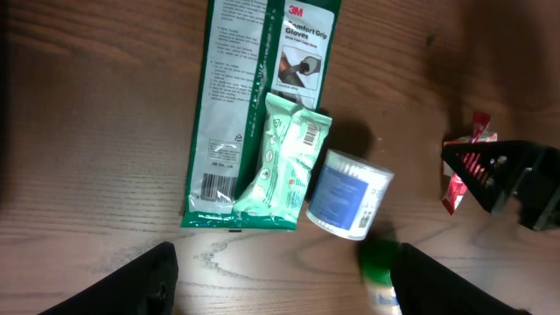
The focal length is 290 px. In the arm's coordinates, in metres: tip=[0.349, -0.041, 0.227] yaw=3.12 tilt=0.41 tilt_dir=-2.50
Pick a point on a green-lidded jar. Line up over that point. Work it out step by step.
Green-lidded jar: pixel (378, 250)
Where the gripper would land: (212, 148)
Gap right in the picture ≈ 0.226 m
Gap up in the picture ≈ -0.160 m
Picture right, in the arm's axes = (cos(yaw), sin(yaw)) = (cos(3.12), sin(3.12)) = (-1.000, 0.022)
Picture up, in the arm's axes = (-sin(yaw), cos(yaw)) = (-0.022, -1.000)
Move = gap right * picture right + gap up * picture up = 0.226 * (-1.000, 0.022) + (-0.160) * (-0.022, -1.000) = (-0.222, 0.165) m
Target = tip + move = (0.349, -0.041) + (-0.222, 0.165) = (0.127, 0.124) m
Length of the move = sqrt((-0.222)^2 + 0.165^2) = 0.277 m
Already lined up (within 0.02 m)? 0.277 >= 0.02, so no
